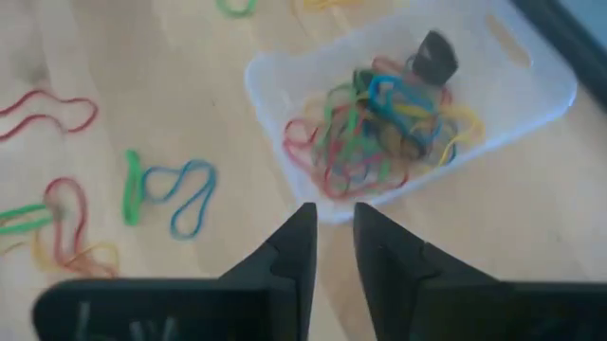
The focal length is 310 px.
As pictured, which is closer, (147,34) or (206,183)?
(206,183)

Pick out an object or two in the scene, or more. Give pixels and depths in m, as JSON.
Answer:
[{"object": "small black block", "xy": [435, 55], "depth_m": 0.274}]

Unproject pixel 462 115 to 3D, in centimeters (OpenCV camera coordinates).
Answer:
(14.7, -5.0, 28.0)

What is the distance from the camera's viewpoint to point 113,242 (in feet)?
0.95

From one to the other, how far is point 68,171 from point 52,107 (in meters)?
0.09

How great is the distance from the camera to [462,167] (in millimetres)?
270

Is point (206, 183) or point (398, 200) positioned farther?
point (206, 183)

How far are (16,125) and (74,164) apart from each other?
9.5cm

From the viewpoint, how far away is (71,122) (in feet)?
1.10

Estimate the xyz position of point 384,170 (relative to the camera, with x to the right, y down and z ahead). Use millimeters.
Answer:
(74, 1, 274)

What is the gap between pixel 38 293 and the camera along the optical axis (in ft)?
0.94

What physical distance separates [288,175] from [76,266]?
0.22m

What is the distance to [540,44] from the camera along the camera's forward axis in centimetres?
29.2

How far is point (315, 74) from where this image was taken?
314mm

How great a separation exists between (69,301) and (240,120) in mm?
285

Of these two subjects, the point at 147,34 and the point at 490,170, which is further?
the point at 147,34

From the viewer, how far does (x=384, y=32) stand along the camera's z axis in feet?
1.04

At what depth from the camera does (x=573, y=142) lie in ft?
0.86
